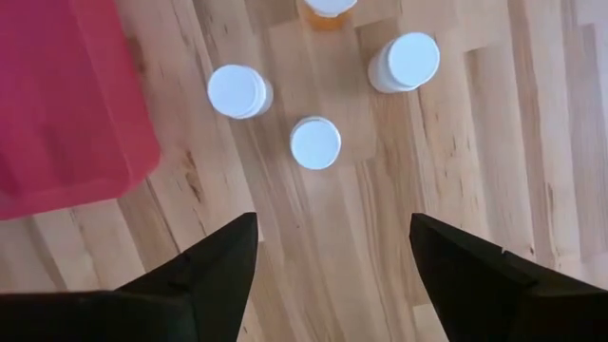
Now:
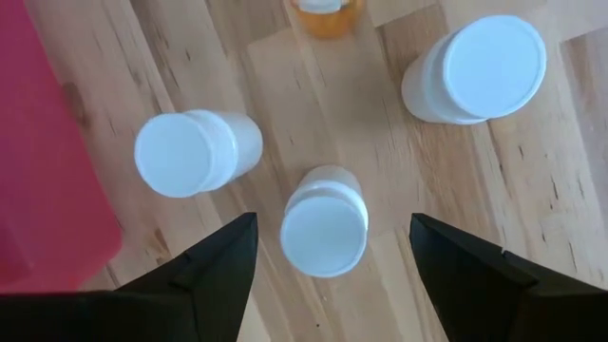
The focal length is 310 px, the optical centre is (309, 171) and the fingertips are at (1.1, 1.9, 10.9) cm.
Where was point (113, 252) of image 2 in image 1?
[152, 168]
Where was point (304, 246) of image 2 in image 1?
[305, 148]
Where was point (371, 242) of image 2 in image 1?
[339, 169]
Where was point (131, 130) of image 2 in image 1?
[176, 75]
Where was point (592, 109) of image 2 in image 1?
[479, 94]
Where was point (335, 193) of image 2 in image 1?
[325, 122]
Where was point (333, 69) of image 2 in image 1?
[325, 51]
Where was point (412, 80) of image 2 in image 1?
[374, 63]
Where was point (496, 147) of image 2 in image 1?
[422, 113]
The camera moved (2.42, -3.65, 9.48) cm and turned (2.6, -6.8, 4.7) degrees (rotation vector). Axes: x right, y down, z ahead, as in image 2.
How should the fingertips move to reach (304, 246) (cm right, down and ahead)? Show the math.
Match in image 1: (305, 148)
Lens distortion: small
Without the rotation = (305, 148) rotated by (-2.6, 6.8, -4.7) degrees = (341, 161)
Parallax in y = 161 − 246 = -85 px
Pixels from centre = 161 − 171 = -10 px
Depth = (focal length × move down − pixels from centre × move ahead) / parallax = (310 × (-3.65) − (-10) × 9.48) / (-85) = (-1131.5 − (-94.8)) / (-85) = -1036.7 / (-85) = 12.2 cm
Right of the camera = (x − centre x) × depth / focal length = (304 − 309) × 12.2 / 310 = -0.2 cm
Down from the camera = (y − centre y) × depth / focal length = (246 − 171) × 12.2 / 310 = 3.0 cm
Offset = (right, down, depth) − fingertips = (-0.2, 3.0, 12.2) − (1.1, 1.9, 10.9) = (-1.3, 1.1, 1.3) cm
Would closing now pinch that exact spot? maybe
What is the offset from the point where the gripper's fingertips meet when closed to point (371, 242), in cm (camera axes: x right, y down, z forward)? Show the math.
Match in image 1: (339, 169)
Lens distortion: small
Without the rotation = (339, 169) rotated by (-2.6, 6.8, -4.7) degrees = (377, 179)
Parallax in y = 179 − 242 = -63 px
Pixels from centre = 179 − 171 = 8 px
Depth = (focal length × move down − pixels from centre × move ahead) / parallax = (310 × (-3.65) − 8 × 9.48) / (-63) = (-1131.5 − 75.84) / (-63) = -1207.34 / (-63) = 19.2 cm
Right of the camera = (x − centre x) × depth / focal length = (371 − 309) × 19.2 / 310 = 3.8 cm
Down from the camera = (y − centre y) × depth / focal length = (242 − 171) × 19.2 / 310 = 4.4 cm
Offset = (right, down, depth) − fingertips = (3.8, 4.4, 19.2) − (1.1, 1.9, 10.9) = (2.7, 2.5, 8.3) cm
Would closing now pinch that exact spot? no
